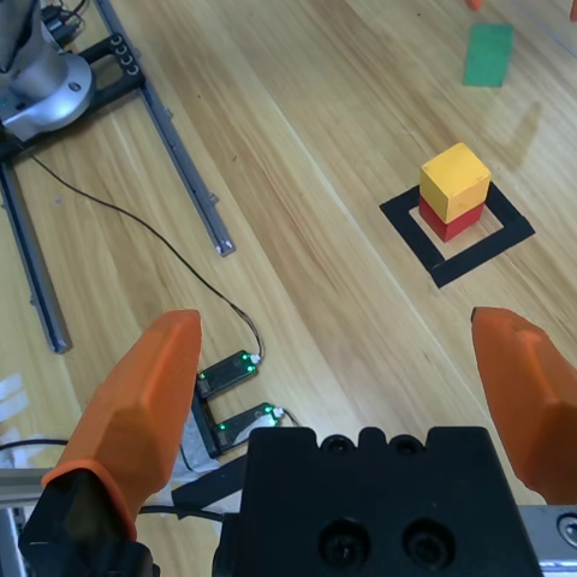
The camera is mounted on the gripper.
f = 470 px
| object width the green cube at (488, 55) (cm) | 4 |
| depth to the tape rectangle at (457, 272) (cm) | 42 |
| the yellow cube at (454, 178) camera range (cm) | 36 |
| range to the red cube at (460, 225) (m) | 0.42 |
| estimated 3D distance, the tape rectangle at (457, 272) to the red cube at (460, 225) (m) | 0.04 |
